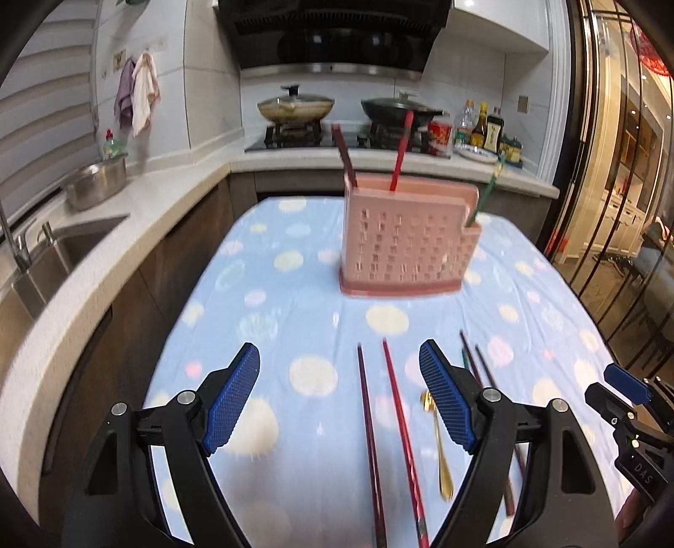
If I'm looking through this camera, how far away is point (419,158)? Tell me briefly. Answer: It's about 0.797 m away.
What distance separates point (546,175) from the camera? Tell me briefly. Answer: Around 0.835 m.
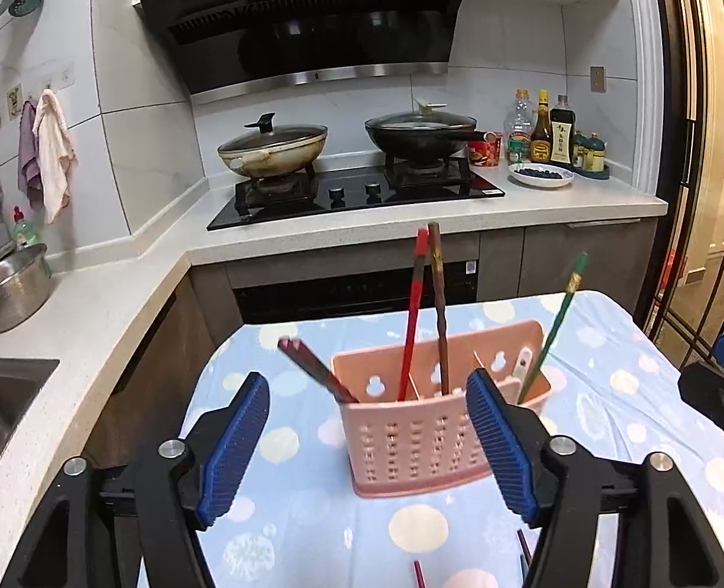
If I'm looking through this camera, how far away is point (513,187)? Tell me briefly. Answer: It's about 0.928 m away.
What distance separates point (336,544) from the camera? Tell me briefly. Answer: Around 0.277 m.
